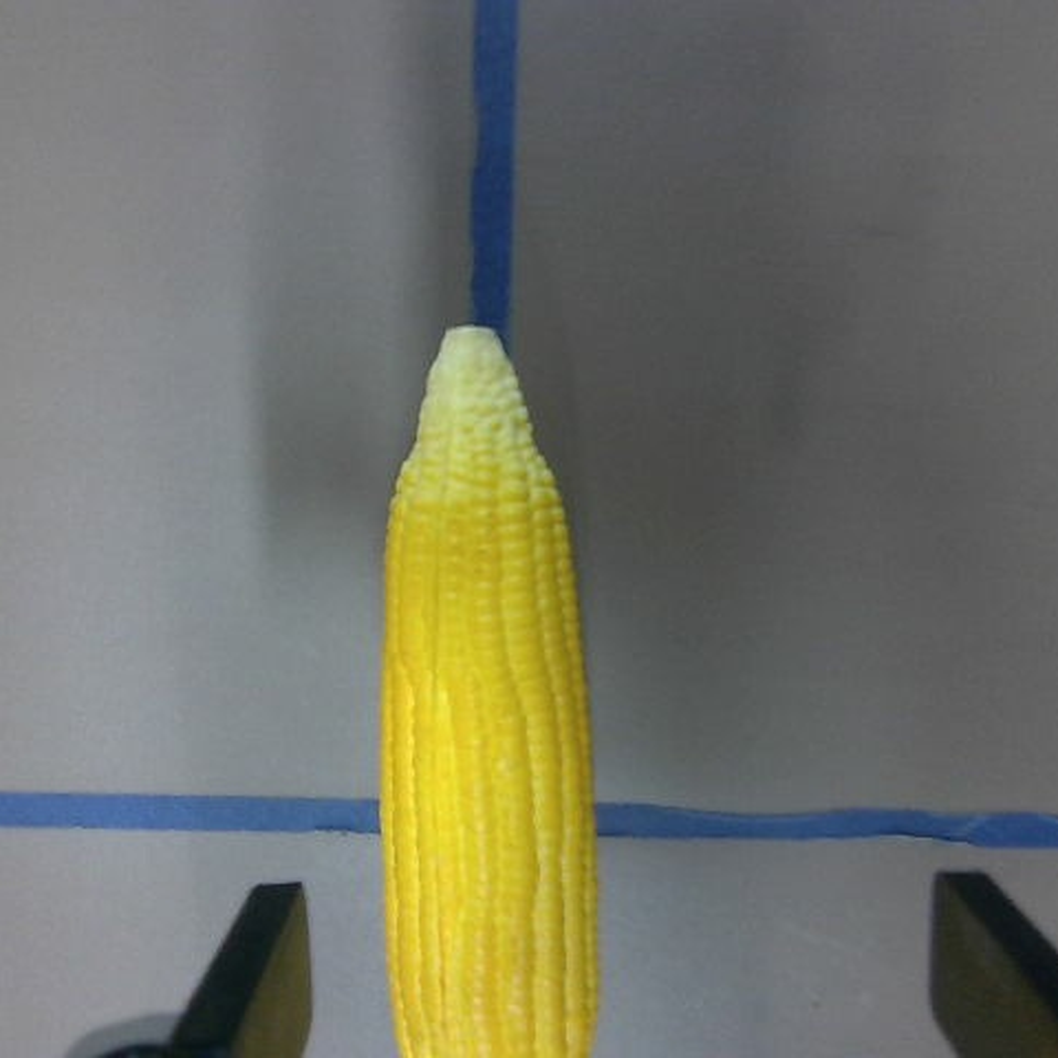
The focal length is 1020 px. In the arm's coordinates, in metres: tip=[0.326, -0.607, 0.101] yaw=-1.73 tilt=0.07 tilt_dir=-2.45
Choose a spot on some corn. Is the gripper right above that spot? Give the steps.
Corn: at (486, 765)
Where the gripper would land: (574, 742)
Error right in the picture ≈ -0.020 m
Error up in the picture ≈ -0.003 m
Picture right, in the arm's axes = (cos(yaw), sin(yaw)) = (cos(-1.73), sin(-1.73)) = (-0.159, -0.987)
Picture up, in the arm's axes = (-sin(yaw), cos(yaw)) = (0.987, -0.159)
Move = error right × picture right + error up × picture up = -0.020 × (-0.159, -0.987) + (-0.003) × (0.987, -0.159) = (0.000, 0.020) m
New position = tip + move = (0.326, -0.607) + (0.000, 0.020) = (0.326, -0.587) m
Length of the move = √(0.000² + 0.020²) = 0.02000 m
Lined up (within 0.02 m)? 0.02000 ≥ 0.02, so no
